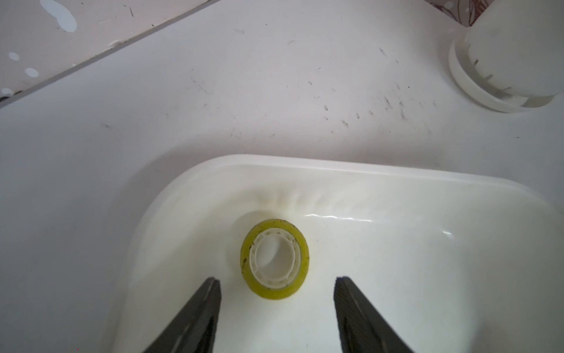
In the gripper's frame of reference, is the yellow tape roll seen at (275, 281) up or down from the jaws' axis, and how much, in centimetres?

down: 3.8

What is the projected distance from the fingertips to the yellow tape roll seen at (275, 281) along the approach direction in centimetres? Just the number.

2.9

